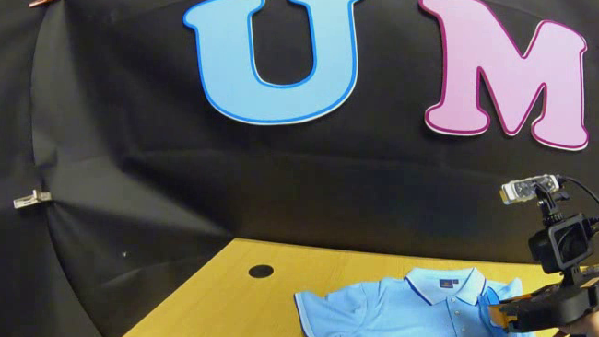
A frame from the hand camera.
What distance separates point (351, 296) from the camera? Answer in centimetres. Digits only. 48.7
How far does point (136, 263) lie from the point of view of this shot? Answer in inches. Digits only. 25.6
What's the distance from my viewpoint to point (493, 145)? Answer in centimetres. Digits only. 44.3
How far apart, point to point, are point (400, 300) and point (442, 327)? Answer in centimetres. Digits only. 10.5
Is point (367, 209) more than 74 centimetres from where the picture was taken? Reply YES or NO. NO.
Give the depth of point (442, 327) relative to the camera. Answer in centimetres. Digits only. 37.5
